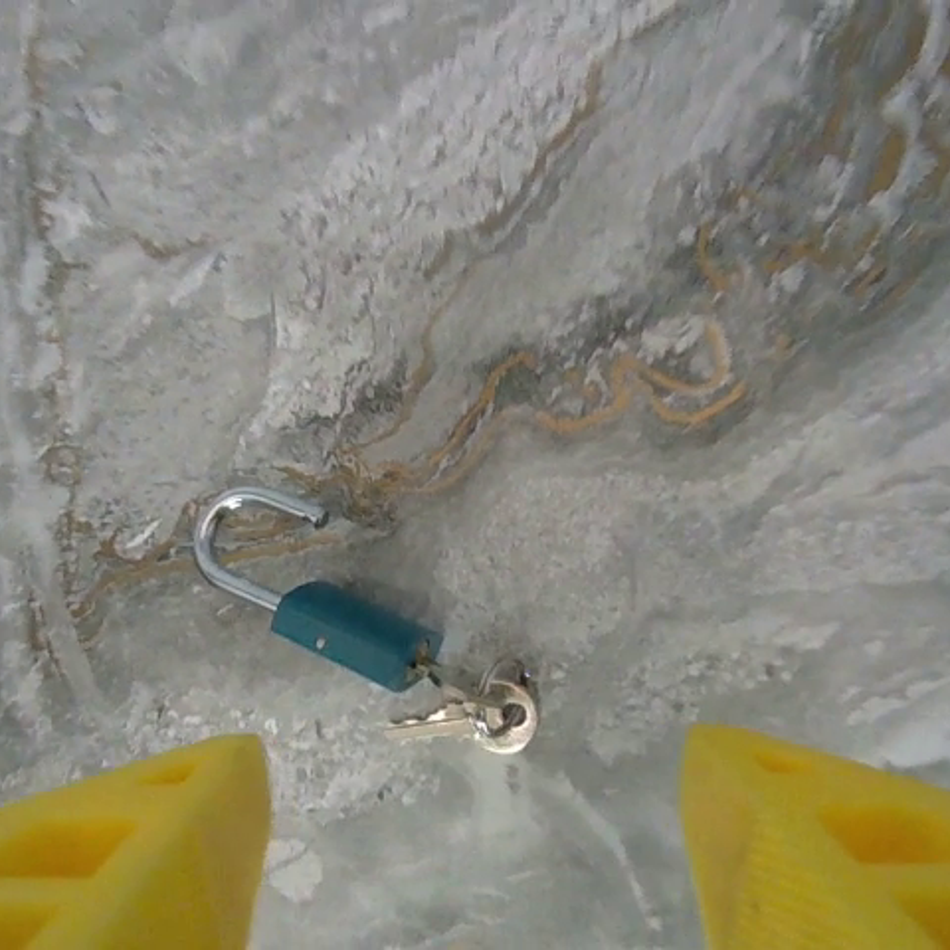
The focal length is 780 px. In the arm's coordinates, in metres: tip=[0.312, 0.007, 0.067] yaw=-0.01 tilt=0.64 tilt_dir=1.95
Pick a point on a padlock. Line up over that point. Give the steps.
Padlock: pixel (349, 630)
Where the gripper would land: (552, 704)
Gap right in the image ≈ -0.031 m
Gap up in the image ≈ 0.016 m
Image right, in the arm's axes = (cos(yaw), sin(yaw)) = (cos(-0.01), sin(-0.01)) = (1.000, -0.010)
Image up, in the arm's axes = (-sin(yaw), cos(yaw)) = (0.010, 1.000)
Move = gap right · image right + gap up · image up = -0.031 · (1.000, -0.010) + 0.016 · (0.010, 1.000) = (-0.031, 0.016) m
Target = tip + move = (0.312, 0.007) + (-0.031, 0.016) = (0.281, 0.023) m
Length of the move = √((-0.031)² + 0.016²) = 0.035 m
Lined up before moving (within 0.02 m)? 0.035 ≥ 0.02, so no
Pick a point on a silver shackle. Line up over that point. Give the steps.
Silver shackle: pixel (206, 549)
Where the gripper would land: (552, 704)
Gap right in the image ≈ -0.073 m
Gap up in the image ≈ 0.031 m
Image right, in the arm's axes = (cos(yaw), sin(yaw)) = (cos(-0.01), sin(-0.01)) = (1.000, -0.010)
Image up, in the arm's axes = (-sin(yaw), cos(yaw)) = (0.010, 1.000)
Move = gap right · image right + gap up · image up = -0.073 · (1.000, -0.010) + 0.031 · (0.010, 1.000) = (-0.073, 0.032) m
Target = tip + move = (0.312, 0.007) + (-0.073, 0.032) = (0.239, 0.039) m
Length of the move = √((-0.073)² + 0.032²) = 0.080 m
Lined up before moving (within 0.02 m)? 0.080 ≥ 0.02, so no
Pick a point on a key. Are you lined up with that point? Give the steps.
Key: pixel (448, 719)
Where the gripper would land: (552, 704)
Gap right in the image ≈ -0.020 m
Gap up in the image ≈ -0.003 m
Image right, in the arm's axes = (cos(yaw), sin(yaw)) = (cos(-0.01), sin(-0.01)) = (1.000, -0.010)
Image up, in the arm's axes = (-sin(yaw), cos(yaw)) = (0.010, 1.000)
Move = gap right · image right + gap up · image up = -0.020 · (1.000, -0.010) + (-0.003) · (0.010, 1.000) = (-0.020, -0.003) m
Target = tip + move = (0.312, 0.007) + (-0.020, -0.003) = (0.292, 0.004) m
Length of the move = √((-0.020)² + (-0.003)²) = 0.02022 m
Lined up (within 0.02 m)? 0.02022 ≥ 0.02, so no
